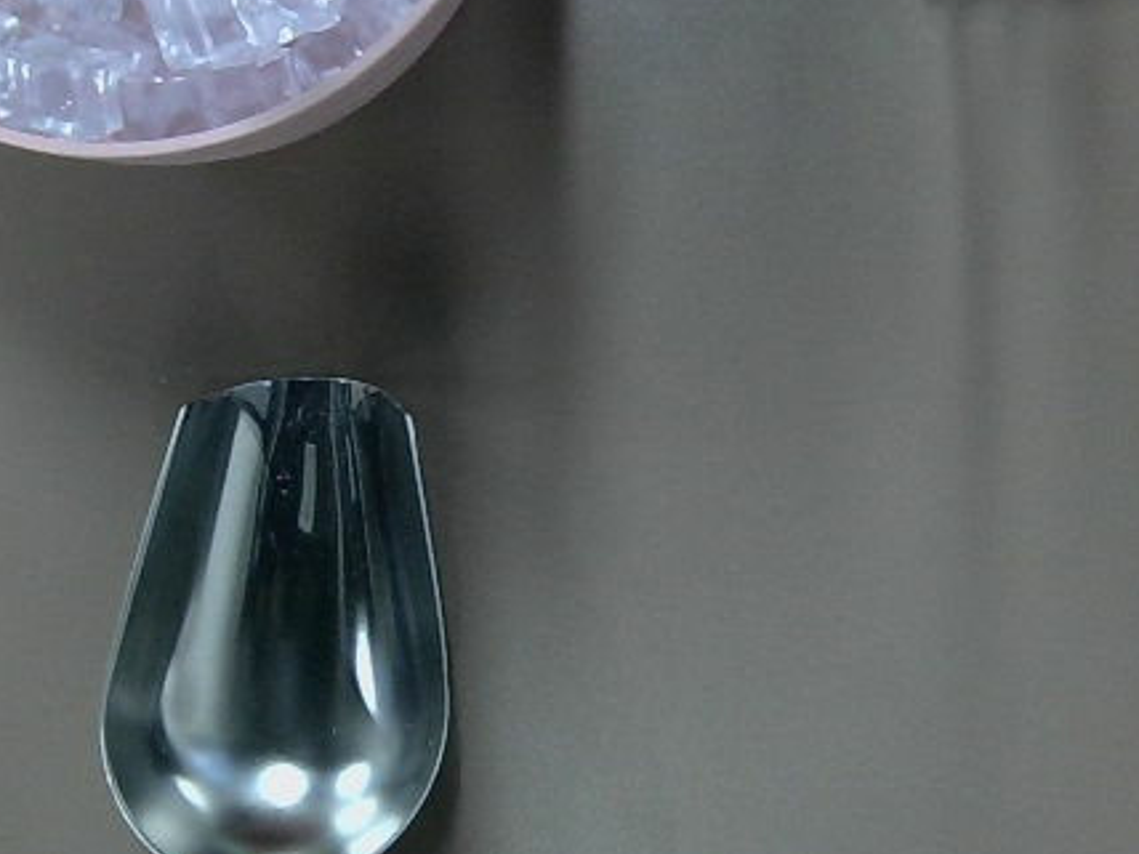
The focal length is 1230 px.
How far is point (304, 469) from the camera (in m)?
0.365
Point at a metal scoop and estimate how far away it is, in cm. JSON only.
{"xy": [280, 669], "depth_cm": 35.6}
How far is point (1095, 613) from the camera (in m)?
0.361
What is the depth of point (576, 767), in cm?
37.2
